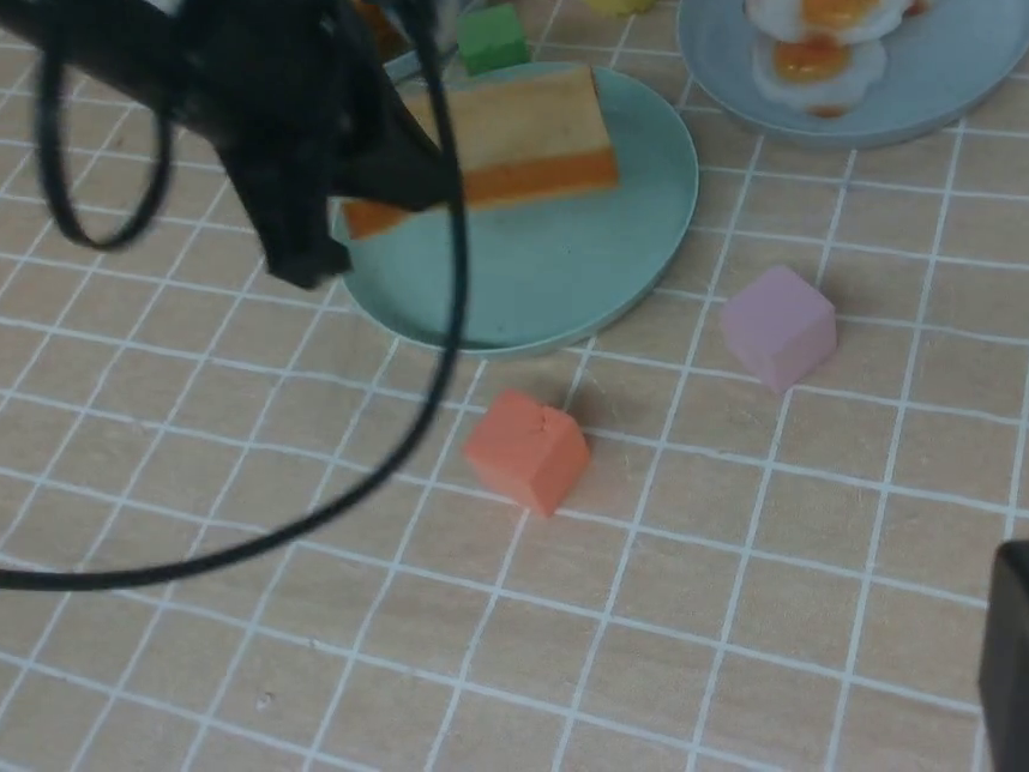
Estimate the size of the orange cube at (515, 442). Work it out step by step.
Actual size ≈ 4.9 cm
Opposite edges: (481, 419), (575, 482)
Size in pixels = √((575 - 481)² + (482 - 419)²) = 113 px
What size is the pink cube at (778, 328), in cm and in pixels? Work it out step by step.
Actual size ≈ 4.5 cm
Opposite edges: (743, 364), (817, 290)
Size in pixels = √((817 - 743)² + (364 - 290)²) = 105 px
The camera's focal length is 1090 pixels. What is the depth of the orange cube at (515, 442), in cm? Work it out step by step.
Distance from the camera = focal length · actual size / size in pixels = 1090 · 4.9 / 113 = 47.3 cm
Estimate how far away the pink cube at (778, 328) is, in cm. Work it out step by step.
Distance from the camera = focal length · actual size / size in pixels = 1090 · 4.5 / 105 = 46.7 cm
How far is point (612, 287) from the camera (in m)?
0.520
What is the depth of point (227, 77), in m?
0.351
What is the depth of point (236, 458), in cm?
51.5
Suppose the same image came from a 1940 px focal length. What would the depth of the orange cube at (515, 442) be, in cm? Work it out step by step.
Distance from the camera = focal length · actual size / size in pixels = 1940 · 4.9 / 113 = 84.1 cm
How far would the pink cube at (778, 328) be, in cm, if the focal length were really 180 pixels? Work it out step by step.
Distance from the camera = focal length · actual size / size in pixels = 180 · 4.5 / 105 = 7.7 cm
